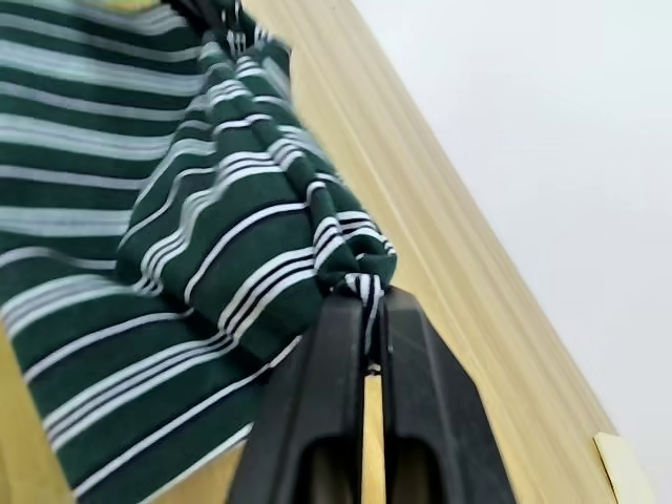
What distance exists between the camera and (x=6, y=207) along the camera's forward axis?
134 mm

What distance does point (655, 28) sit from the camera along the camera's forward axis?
0.423 m

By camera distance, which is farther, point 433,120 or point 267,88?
point 433,120

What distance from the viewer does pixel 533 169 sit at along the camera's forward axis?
0.542 metres

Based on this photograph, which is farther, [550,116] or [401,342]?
[550,116]

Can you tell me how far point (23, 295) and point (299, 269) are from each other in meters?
0.106

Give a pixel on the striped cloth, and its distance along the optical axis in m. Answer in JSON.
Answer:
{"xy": [362, 287], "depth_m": 0.083}

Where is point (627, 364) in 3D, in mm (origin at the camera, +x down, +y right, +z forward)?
(155, 458, 498)

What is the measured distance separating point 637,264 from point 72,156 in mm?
672

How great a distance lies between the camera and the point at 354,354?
0.209 ft

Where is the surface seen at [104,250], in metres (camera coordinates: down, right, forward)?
(-0.007, -0.106, 0.145)

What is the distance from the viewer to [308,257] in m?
0.101

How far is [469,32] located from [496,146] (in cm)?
21.2

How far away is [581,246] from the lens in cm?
51.7

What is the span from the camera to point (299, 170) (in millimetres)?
118

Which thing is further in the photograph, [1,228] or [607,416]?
[607,416]

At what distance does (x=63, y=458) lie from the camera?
10.4cm

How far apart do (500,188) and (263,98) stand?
531 millimetres
